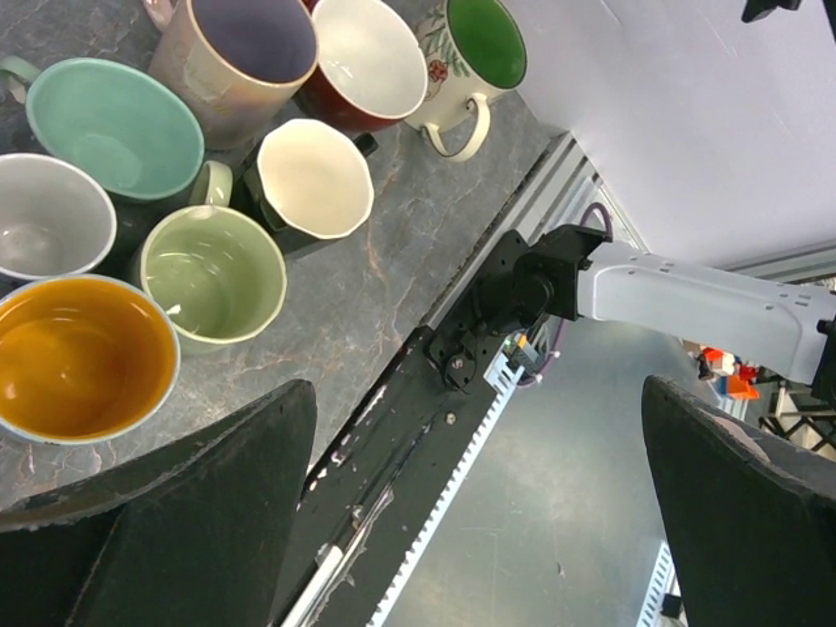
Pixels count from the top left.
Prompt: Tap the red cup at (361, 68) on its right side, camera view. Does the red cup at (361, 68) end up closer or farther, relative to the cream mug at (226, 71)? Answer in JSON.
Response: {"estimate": "closer"}

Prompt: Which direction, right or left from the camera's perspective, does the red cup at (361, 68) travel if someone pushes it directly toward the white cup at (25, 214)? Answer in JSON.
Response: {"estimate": "left"}

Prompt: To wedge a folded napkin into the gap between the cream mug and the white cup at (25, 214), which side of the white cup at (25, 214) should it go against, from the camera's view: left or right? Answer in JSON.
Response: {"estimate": "right"}

